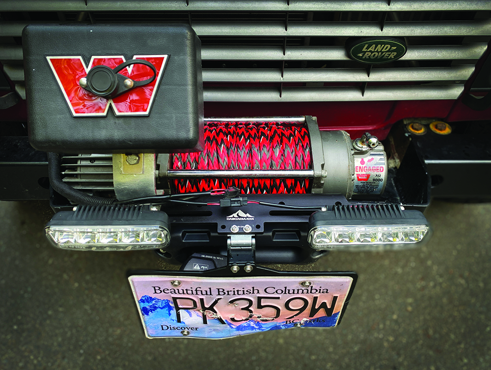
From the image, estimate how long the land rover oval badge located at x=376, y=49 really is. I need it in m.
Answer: From one end to the other, the land rover oval badge located at x=376, y=49 is roughly 0.09 m.
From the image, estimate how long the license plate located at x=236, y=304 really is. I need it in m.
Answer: From one end to the other, the license plate located at x=236, y=304 is roughly 0.30 m.
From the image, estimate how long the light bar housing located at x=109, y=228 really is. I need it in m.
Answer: From one end to the other, the light bar housing located at x=109, y=228 is roughly 0.16 m.
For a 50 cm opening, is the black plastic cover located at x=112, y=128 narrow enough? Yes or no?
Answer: Yes
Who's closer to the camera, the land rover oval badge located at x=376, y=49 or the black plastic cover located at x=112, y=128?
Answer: Depth-wise, of the land rover oval badge located at x=376, y=49 and the black plastic cover located at x=112, y=128, the nearer is the black plastic cover.
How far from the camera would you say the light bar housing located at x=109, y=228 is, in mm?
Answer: Looking through the camera, the light bar housing located at x=109, y=228 is about 676 mm away.
